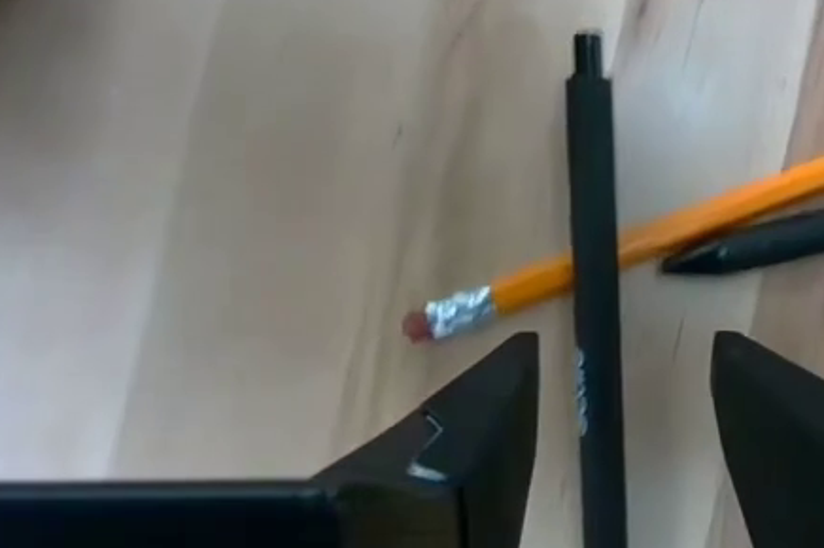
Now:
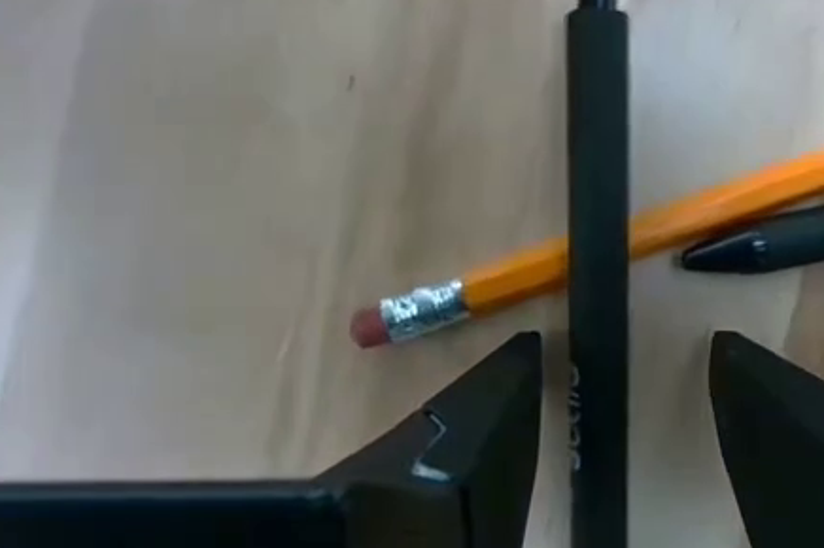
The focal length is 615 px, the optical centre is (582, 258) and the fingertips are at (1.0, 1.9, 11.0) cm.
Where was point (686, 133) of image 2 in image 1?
[664, 165]
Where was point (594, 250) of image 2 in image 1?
[591, 264]
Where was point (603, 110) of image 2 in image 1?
[596, 150]
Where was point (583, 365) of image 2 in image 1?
[586, 351]
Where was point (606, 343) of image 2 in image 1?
[603, 339]
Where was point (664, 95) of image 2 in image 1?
[644, 135]
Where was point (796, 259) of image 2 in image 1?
[756, 264]
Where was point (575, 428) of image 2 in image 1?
[582, 398]
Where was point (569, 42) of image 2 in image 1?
[567, 102]
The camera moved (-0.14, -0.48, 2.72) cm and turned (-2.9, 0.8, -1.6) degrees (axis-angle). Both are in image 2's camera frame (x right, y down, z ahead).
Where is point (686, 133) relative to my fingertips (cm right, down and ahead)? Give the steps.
Match in image 1: (664, 165)
Lens distortion: small
Without the rotation = (664, 165) rotated by (2.9, -0.8, 1.6) degrees = (659, 135)
Shift in x = 659 − 686 = -27 px
Pixels from centre = 659 − 582 = 77 px
Depth = (focal length × move right − pixels from centre × move ahead) ÷ shift = (615 × (-0.14) − 77 × 2.72) ÷ (-27) = (-86.1 − 209.44) ÷ (-27) = -295.54 ÷ (-27) = 10.9 cm
Right of the camera = (x − centre x) × depth ÷ focal length = (686 − 582) × 10.9 ÷ 615 = 1.8 cm
Down from the camera = (y − centre y) × depth ÷ focal length = (133 − 258) × 10.9 ÷ 615 = -2.2 cm
From the fingertips = (right, down, depth) − fingertips = (1.8, -2.2, 10.9) − (1.0, 1.9, 11.0) = (0.8, -4.1, -0.1) cm
Between the fingers? no
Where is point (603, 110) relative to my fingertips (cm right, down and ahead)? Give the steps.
Match in image 1: (596, 150)
Lens distortion: small
Without the rotation = (596, 150) rotated by (2.9, -0.8, 1.6) degrees = (591, 118)
Shift in x = 591 − 603 = -12 px
Pixels from centre = 591 − 582 = 9 px
Depth = (focal length × move right − pixels from centre × move ahead) ÷ shift = (615 × (-0.14) − 9 × 2.72) ÷ (-12) = (-86.1 − 24.48) ÷ (-12) = -110.58 ÷ (-12) = 9.2 cm
Right of the camera = (x − centre x) × depth ÷ focal length = (603 − 582) × 9.2 ÷ 615 = 0.3 cm
Down from the camera = (y − centre y) × depth ÷ focal length = (110 − 258) × 9.2 ÷ 615 = -2.2 cm
From the fingertips = (right, down, depth) − fingertips = (0.3, -2.2, 9.2) − (1.0, 1.9, 11.0) = (-0.7, -4.1, -1.8) cm
Between the fingers? no
